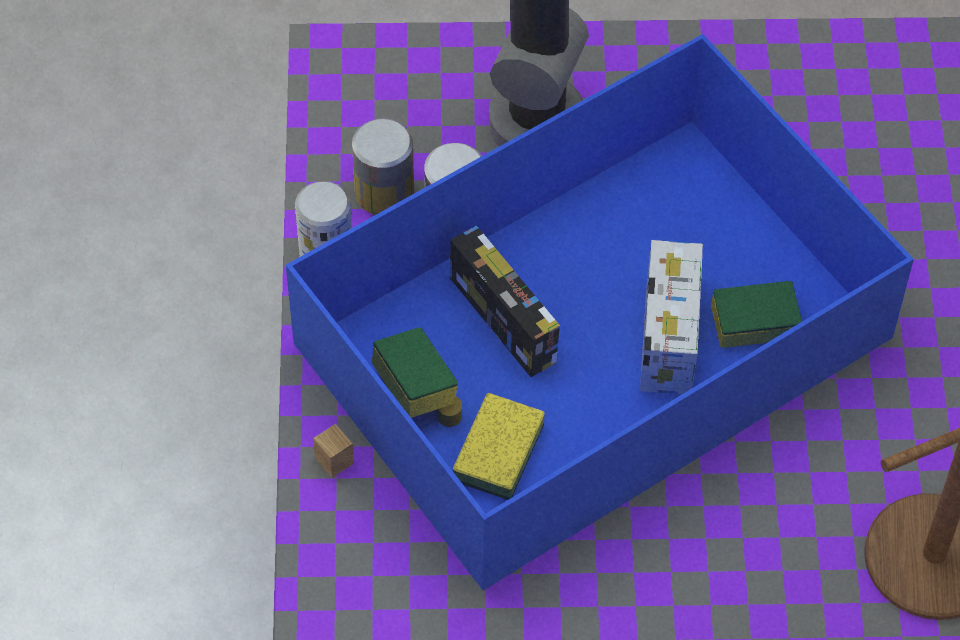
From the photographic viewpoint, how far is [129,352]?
3914 mm

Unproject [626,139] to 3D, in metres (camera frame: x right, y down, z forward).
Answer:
(0.182, -0.224, 3.209)

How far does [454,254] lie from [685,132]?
376mm

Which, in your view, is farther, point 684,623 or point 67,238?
point 67,238

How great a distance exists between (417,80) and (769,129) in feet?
1.587

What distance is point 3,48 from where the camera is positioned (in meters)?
4.227

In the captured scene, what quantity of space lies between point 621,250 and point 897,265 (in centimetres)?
37.1

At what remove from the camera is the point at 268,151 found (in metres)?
4.119

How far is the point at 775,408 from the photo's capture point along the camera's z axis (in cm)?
304.8

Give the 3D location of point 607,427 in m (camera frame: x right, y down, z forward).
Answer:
(0.150, 0.126, 3.034)

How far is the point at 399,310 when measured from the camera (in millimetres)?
3120

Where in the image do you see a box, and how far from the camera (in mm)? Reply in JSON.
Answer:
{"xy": [671, 317], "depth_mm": 3006}

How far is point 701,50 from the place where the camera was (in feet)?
10.345

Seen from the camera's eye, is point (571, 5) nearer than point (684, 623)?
No

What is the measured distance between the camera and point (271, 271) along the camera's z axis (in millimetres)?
3995

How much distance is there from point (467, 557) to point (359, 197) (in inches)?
20.51

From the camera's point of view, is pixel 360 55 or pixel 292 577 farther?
pixel 360 55

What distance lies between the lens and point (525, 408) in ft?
9.888
